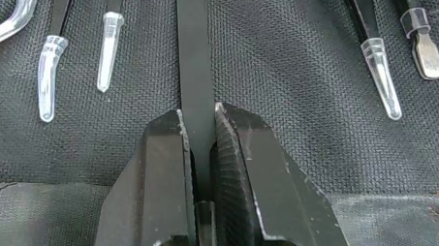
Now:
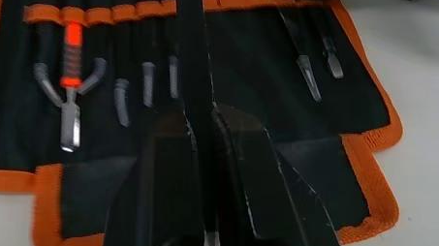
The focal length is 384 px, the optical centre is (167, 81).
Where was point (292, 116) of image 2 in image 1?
[350, 143]
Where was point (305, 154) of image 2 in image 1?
[372, 221]
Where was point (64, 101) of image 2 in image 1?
out of view
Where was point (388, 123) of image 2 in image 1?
out of view
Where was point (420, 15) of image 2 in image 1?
out of view
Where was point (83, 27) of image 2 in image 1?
out of view
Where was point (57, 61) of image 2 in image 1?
out of view
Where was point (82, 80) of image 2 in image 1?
out of view
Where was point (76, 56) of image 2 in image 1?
out of view
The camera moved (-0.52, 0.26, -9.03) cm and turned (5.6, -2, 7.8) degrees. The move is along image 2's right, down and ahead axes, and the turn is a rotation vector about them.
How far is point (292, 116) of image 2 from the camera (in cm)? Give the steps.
Same point in image 1: (350, 143)
Lens distortion: small
With the camera's turn undone = (350, 143) rotated by (-5.6, 2, -7.8) degrees = (380, 156)
Parallax in x = 380 - 292 = 88 px
Pixels from centre = 380 - 167 = 213 px
Depth = (focal length * move right - pixels from centre * move ahead) / parallax = (384 * (-0.52) - 213 * (-9.03)) / 88 = (-199.68 - (-1923.39)) / 88 = 1723.71 / 88 = 19.6 cm
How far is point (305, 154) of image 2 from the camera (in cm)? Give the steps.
Same point in image 1: (372, 221)
Lens distortion: small
With the camera's turn undone = (372, 221) rotated by (-5.6, 2, -7.8) degrees = (419, 236)
Parallax in x = 419 - 305 = 114 px
Pixels from centre = 419 - 167 = 252 px
Depth = (focal length * move right - pixels from centre * move ahead) / parallax = (384 * (-0.52) - 252 * (-9.03)) / 114 = (-199.68 - (-2275.56)) / 114 = 2075.88 / 114 = 18.2 cm
